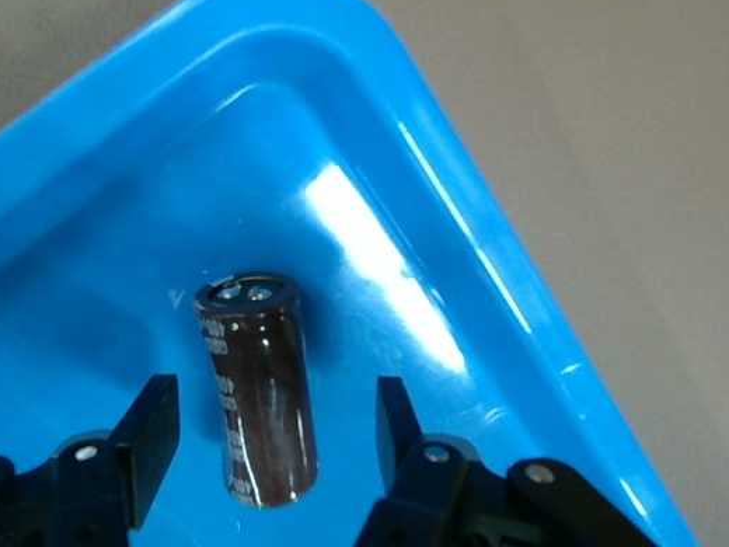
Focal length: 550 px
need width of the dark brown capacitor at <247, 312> 2.4cm.
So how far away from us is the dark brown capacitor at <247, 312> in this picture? 14.0cm.
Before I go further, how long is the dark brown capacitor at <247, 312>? 6.7cm.
